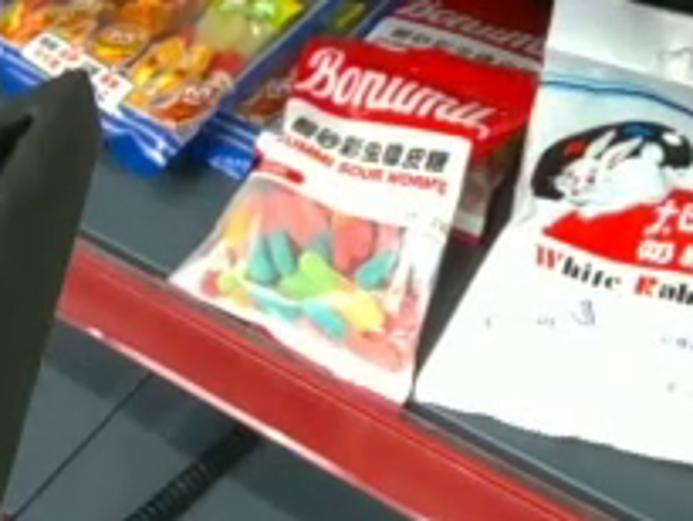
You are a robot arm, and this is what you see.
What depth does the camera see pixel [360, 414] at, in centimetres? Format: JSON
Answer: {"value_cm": 49.6}
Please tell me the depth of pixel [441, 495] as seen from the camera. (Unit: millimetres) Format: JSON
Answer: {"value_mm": 491}
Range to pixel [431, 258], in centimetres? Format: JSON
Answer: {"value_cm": 50.6}
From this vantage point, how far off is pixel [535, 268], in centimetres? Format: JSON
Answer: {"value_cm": 49.1}
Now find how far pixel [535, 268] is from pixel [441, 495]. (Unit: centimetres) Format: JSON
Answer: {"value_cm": 10.6}
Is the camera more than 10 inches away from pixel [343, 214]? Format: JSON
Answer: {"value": true}
